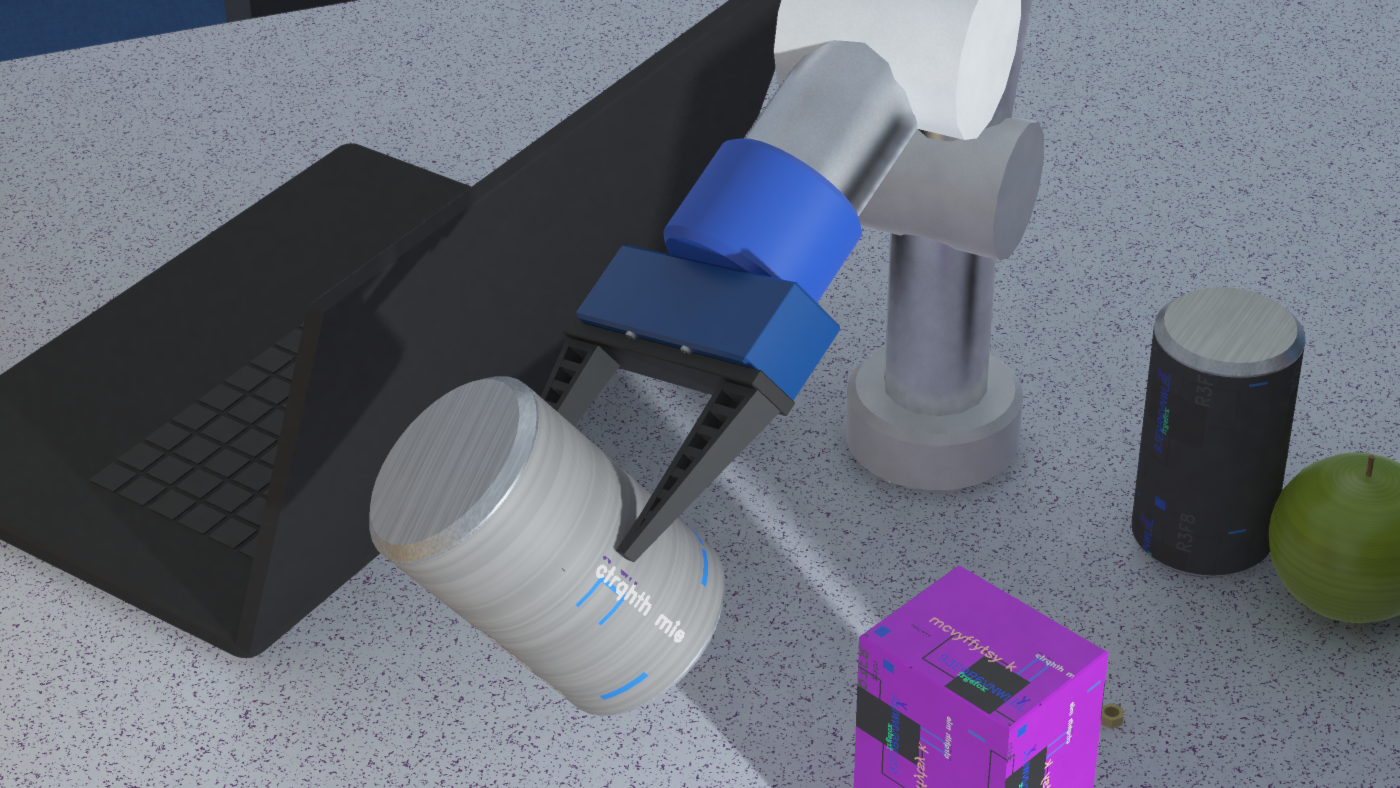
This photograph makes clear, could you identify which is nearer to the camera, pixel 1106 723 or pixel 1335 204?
pixel 1106 723

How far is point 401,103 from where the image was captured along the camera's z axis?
157.7cm

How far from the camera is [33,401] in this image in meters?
1.324

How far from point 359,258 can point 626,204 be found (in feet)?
0.761

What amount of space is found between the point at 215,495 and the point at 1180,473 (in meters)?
0.448

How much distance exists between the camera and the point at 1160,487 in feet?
3.963

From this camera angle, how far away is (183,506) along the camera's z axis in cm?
125.5

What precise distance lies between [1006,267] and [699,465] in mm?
578

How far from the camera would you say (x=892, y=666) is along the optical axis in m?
1.000

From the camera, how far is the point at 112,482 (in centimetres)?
127.0

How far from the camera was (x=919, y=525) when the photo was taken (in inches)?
49.61

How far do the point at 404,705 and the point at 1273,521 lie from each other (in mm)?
394

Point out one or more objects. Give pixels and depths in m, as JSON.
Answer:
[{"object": "laptop", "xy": [445, 307], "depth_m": 1.128}]

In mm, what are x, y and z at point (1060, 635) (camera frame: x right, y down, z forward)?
(136, 91, 1005)

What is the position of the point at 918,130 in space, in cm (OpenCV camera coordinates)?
(9.8, -11.8, 119.5)

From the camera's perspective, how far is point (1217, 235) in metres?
1.457

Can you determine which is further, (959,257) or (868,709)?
(959,257)

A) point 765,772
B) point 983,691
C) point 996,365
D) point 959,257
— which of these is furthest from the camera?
point 996,365
